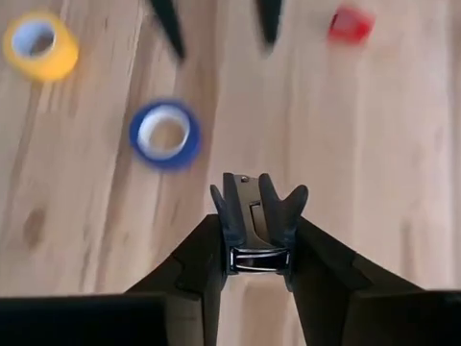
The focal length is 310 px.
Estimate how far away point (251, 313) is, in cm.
26.6
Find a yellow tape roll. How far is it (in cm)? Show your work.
Pixel: (39, 44)
Opposite edges: (19, 68), (63, 25)
Size in pixels = √((63 − 19)² + (68 − 25)²) = 62 px
True size ≈ 5.8 cm
Distance = focal length × true size ÷ size in pixels = 310 × 5.8 ÷ 62 = 29.0 cm
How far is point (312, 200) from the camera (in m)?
0.28
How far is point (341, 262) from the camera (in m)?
0.07
